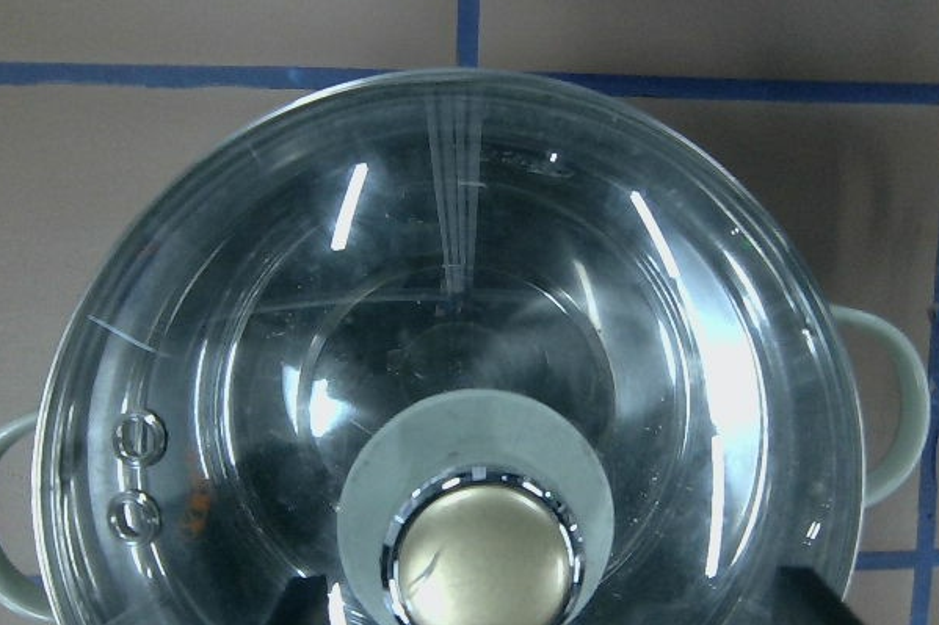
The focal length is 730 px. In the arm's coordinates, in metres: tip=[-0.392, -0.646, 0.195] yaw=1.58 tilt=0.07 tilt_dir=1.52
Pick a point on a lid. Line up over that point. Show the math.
Lid: pixel (497, 434)
Going straight down, the gripper lands at: (546, 588)
Error right in the picture ≈ -0.010 m
Error up in the picture ≈ 0.029 m
Picture right, in the arm's axes = (cos(yaw), sin(yaw)) = (cos(1.58), sin(1.58)) = (-0.009, 1.000)
Picture up, in the arm's axes = (-sin(yaw), cos(yaw)) = (-1.000, -0.009)
Move = error right · picture right + error up · picture up = -0.010 · (-0.009, 1.000) + 0.029 · (-1.000, -0.009) = (-0.029, -0.010) m
Goal = tip + move = (-0.392, -0.646) + (-0.029, -0.010) = (-0.421, -0.656) m
Distance to move = √((-0.029)² + (-0.010)²) = 0.031 m
Lined up to begin with (within 0.02 m)? 0.031 ≥ 0.02, so no
